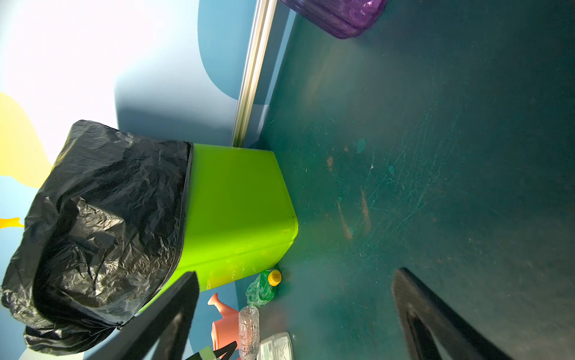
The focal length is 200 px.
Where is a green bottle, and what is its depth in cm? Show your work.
Pixel: (260, 293)
Endpoints: (255, 279), (273, 296)
Apparent span = √((273 − 255)² + (296 − 279)²) = 25 px
Physical span ≈ 6.2 cm
Distance from the camera = focal length × physical span ÷ apparent span = 200 × 6.2 ÷ 25 = 49.6 cm
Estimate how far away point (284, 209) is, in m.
0.419
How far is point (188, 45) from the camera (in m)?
0.406
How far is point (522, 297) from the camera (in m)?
0.145
